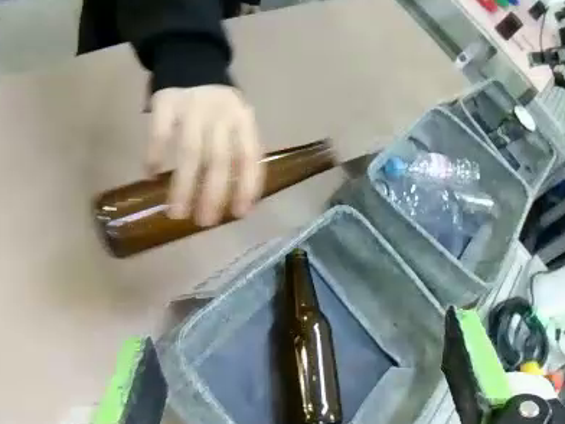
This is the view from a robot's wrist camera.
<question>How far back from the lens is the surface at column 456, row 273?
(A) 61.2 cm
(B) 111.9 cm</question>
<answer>(A)</answer>
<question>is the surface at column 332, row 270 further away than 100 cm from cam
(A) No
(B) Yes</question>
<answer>(A)</answer>
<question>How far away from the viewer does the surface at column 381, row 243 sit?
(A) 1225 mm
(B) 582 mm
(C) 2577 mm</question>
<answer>(B)</answer>
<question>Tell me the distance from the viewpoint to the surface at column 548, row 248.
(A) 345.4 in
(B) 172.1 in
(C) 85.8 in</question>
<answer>(C)</answer>
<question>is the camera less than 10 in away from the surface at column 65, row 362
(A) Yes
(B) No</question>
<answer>(B)</answer>
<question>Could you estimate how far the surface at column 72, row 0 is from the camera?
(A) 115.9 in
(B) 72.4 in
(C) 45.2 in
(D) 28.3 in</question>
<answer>(B)</answer>
